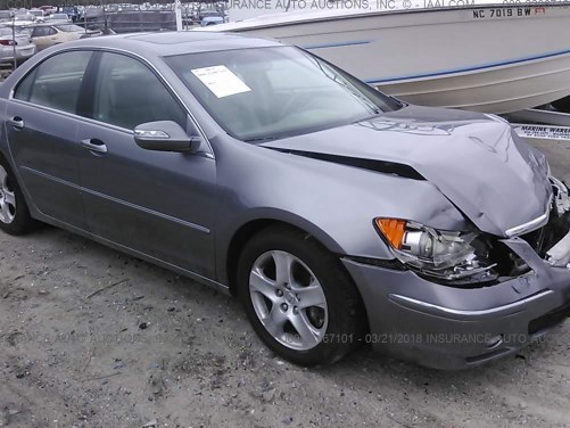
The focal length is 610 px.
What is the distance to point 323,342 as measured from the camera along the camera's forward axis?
111 inches

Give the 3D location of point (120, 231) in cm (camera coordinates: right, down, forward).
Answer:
(-100, 11, 366)

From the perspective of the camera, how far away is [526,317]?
102 inches

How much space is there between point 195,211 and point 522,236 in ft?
5.27

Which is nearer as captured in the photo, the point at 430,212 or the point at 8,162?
the point at 430,212

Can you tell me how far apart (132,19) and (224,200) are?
979 inches

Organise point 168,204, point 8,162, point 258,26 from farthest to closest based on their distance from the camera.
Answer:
1. point 258,26
2. point 8,162
3. point 168,204

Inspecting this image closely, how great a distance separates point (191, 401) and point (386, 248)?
1.14 meters

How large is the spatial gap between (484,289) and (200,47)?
7.35 feet

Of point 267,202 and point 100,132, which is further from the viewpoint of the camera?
point 100,132

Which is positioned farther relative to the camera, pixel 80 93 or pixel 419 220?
pixel 80 93

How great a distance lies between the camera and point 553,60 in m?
6.03

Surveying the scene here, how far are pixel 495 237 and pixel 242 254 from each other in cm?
120

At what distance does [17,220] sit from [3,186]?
0.97 feet

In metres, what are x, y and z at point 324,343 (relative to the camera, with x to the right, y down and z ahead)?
(0.18, 0.60, 2.81)

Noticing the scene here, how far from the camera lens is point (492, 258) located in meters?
2.67

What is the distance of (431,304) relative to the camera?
8.22ft

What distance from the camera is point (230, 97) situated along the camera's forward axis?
3381 millimetres

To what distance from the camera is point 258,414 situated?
271cm

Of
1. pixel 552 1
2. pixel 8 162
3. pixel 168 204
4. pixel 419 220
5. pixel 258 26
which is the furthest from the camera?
pixel 258 26

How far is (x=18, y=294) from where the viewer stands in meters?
3.88

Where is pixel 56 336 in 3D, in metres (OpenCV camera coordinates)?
(-1.27, 0.68, 3.37)

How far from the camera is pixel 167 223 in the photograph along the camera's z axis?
3345 millimetres
